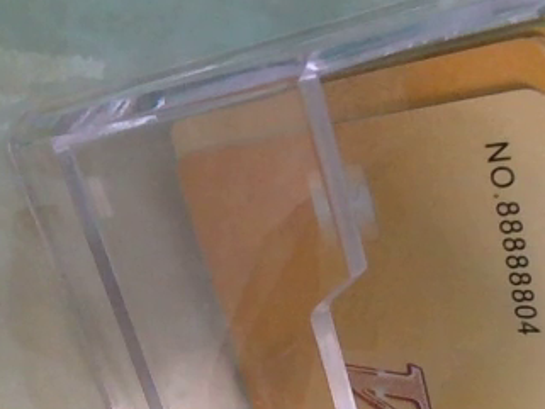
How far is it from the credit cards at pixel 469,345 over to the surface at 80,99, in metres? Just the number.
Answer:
0.066
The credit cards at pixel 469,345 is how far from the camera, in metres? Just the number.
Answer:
0.089
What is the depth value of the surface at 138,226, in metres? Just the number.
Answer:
0.106
